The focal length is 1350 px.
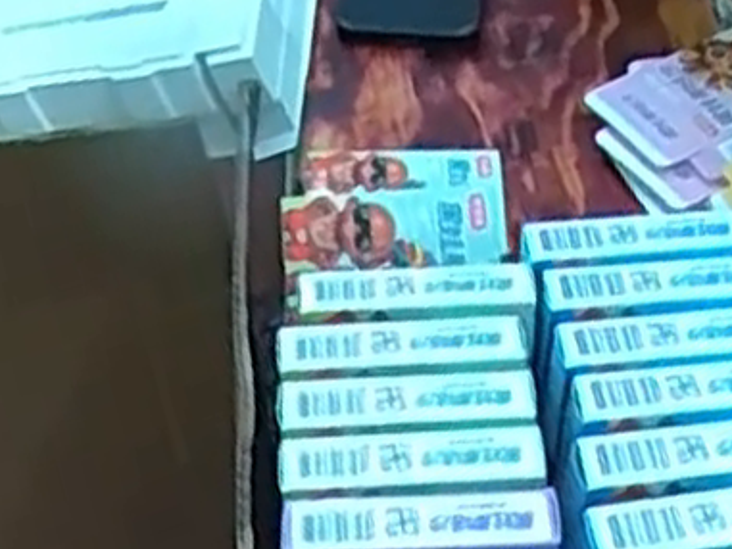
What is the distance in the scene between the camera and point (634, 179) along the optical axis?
25.11 inches

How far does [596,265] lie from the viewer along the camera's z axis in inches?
20.77

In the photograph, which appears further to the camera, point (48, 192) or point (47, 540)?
point (47, 540)

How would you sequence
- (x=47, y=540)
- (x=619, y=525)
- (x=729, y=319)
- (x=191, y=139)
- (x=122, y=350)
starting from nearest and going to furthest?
(x=619, y=525) < (x=729, y=319) < (x=191, y=139) < (x=122, y=350) < (x=47, y=540)

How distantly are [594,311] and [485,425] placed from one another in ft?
0.226

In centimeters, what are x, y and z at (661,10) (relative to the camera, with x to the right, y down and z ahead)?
(16.1, -14.3, 72.2)

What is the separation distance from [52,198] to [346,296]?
220mm

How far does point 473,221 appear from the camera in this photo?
1.867 ft

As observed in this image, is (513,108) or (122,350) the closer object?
(513,108)

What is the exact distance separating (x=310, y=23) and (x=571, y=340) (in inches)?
11.09

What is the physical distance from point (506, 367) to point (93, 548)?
0.611m

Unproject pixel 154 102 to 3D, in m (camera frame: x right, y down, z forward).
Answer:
(-0.102, -0.083, 0.653)

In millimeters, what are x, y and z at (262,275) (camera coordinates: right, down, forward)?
(-52, 0, 684)

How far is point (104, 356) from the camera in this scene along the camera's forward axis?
0.828 meters

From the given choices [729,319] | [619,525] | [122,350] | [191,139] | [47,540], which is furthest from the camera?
[47,540]

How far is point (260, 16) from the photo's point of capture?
0.661 metres

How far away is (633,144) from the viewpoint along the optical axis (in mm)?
649

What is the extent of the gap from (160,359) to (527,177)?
0.959 feet

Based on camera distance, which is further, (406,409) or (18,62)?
(18,62)

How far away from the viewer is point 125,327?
2.633 feet

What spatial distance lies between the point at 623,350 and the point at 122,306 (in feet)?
1.208

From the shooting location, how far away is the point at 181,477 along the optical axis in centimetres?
95.8

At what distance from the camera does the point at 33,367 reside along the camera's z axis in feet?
2.742
